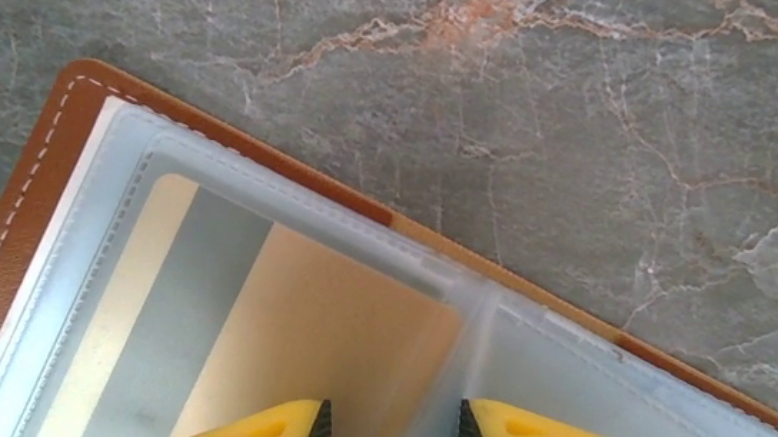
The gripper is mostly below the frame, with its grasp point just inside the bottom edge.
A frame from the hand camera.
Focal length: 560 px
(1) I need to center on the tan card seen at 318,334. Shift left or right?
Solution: Left.
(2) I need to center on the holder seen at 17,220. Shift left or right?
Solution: Left.
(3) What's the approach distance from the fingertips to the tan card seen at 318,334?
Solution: Around 10 millimetres.
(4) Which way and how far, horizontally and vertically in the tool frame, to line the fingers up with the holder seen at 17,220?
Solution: 66 millimetres left, then 30 millimetres up.
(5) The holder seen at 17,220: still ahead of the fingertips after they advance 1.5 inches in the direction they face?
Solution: No.
